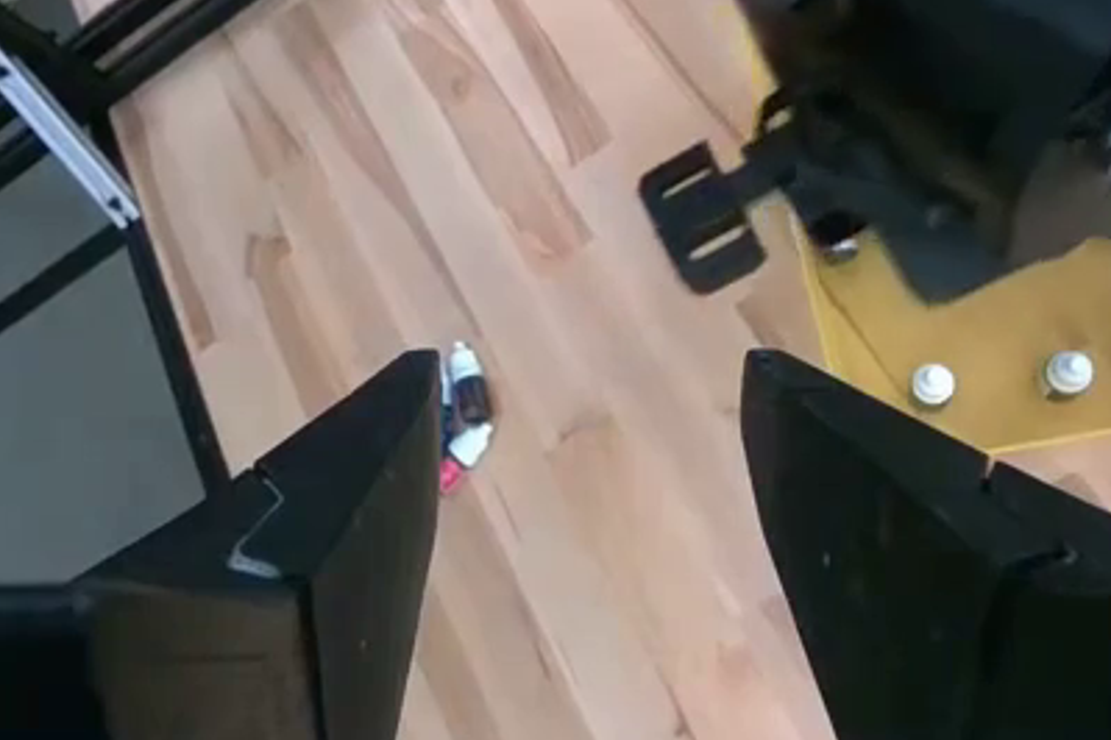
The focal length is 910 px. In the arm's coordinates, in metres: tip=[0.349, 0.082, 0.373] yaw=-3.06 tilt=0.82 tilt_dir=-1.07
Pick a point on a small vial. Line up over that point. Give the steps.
Small vial: at (934, 379)
Where the gripper would land: (859, 542)
Offset right in the picture ≈ 0.044 m
Offset up in the picture ≈ 0.070 m
Picture right, in the arm's axes = (cos(yaw), sin(yaw)) = (cos(-3.06), sin(-3.06)) = (-0.997, -0.082)
Picture up, in the arm's axes = (-sin(yaw), cos(yaw)) = (0.082, -0.997)
Move = offset right × picture right + offset up × picture up = 0.044 × (-0.997, -0.082) + 0.070 × (0.082, -0.997) = (-0.038, -0.073) m
Target = tip + move = (0.349, 0.082) + (-0.038, -0.073) = (0.311, 0.009) m
Length of the move = √((-0.038)² + (-0.073)²) = 0.082 m
Lined up before moving (within 0.02 m)? 0.082 ≥ 0.02, so no
